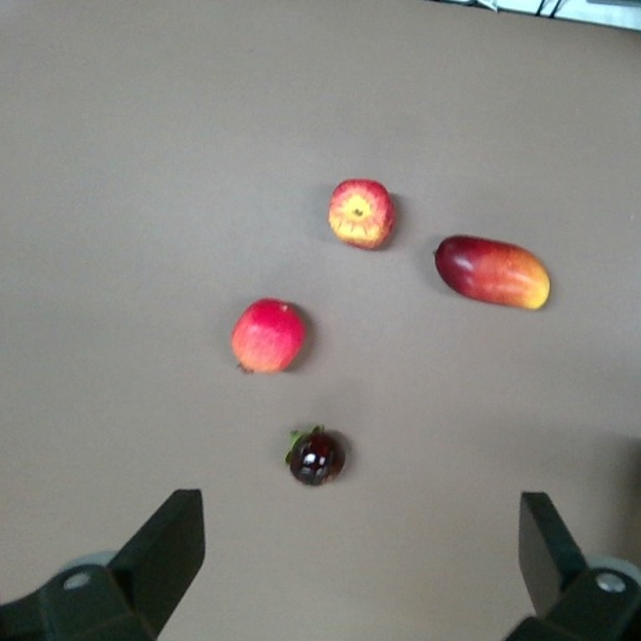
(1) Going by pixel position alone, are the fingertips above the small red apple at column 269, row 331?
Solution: no
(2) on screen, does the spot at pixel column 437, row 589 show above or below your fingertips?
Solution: below
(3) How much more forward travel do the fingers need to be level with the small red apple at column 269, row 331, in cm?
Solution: 39.1 cm
